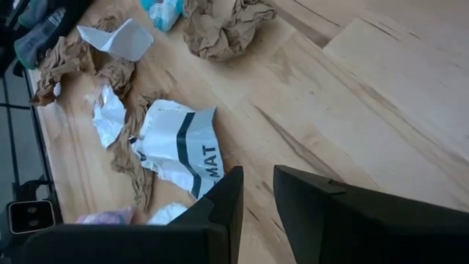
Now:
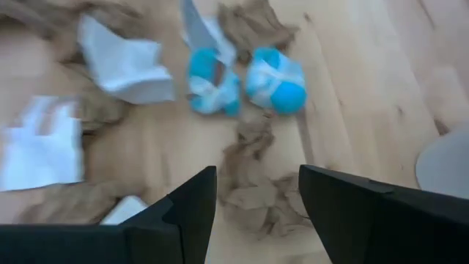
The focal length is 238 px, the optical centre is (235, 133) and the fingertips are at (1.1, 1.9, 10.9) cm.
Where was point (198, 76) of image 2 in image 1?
[150, 6]
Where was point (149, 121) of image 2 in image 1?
[149, 60]
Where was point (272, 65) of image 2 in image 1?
out of view
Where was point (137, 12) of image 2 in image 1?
[110, 16]
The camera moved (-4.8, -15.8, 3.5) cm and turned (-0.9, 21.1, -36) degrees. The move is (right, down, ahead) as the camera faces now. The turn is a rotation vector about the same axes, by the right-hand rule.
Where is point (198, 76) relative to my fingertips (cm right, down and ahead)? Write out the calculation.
In image 1: (150, 6)
Lens distortion: small
Corrected for the turn = (150, 6) rotated by (0.9, -21.1, 36) degrees = (155, -77)
Shift in y = -77 − 76 = -153 px
Pixels from centre = -77 − 133 = -210 px
Depth = (focal length × move down − pixels from centre × move ahead) ÷ shift = (238 × (-15.8) − (-210) × 3.5) ÷ (-153) = (-3760.4 − (-735)) ÷ (-153) = -3025.4 ÷ (-153) = 19.8 cm
Right of the camera = (x − centre x) × depth ÷ focal length = (198 − 235) × 19.8 ÷ 238 = -3.1 cm
Down from the camera = (y − centre y) × depth ÷ focal length = (76 − 133) × 19.8 ÷ 238 = -4.7 cm
Offset = (right, down, depth) − fingertips = (-3.1, -4.7, 19.8) − (1.1, 1.9, 10.9) = (-4.2, -6.6, 8.9) cm
Between the fingers? no
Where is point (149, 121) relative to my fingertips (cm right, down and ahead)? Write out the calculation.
In image 1: (149, 60)
Lens distortion: small
Corrected for the turn = (149, 60) rotated by (0.9, -21.1, 36) degrees = (115, -31)
Shift in y = -31 − 121 = -152 px
Pixels from centre = -31 − 133 = -164 px
Depth = (focal length × move down − pixels from centre × move ahead) ÷ shift = (238 × (-15.8) − (-164) × 3.5) ÷ (-152) = (-3760.4 − (-574)) ÷ (-152) = -3186.4 ÷ (-152) = 21.0 cm
Right of the camera = (x − centre x) × depth ÷ focal length = (149 − 235) × 21.0 ÷ 238 = -7.6 cm
Down from the camera = (y − centre y) × depth ÷ focal length = (121 − 133) × 21.0 ÷ 238 = -1.1 cm
Offset = (right, down, depth) − fingertips = (-7.6, -1.1, 21.0) − (1.1, 1.9, 10.9) = (-8.7, -3.0, 10.1) cm
Between the fingers? no
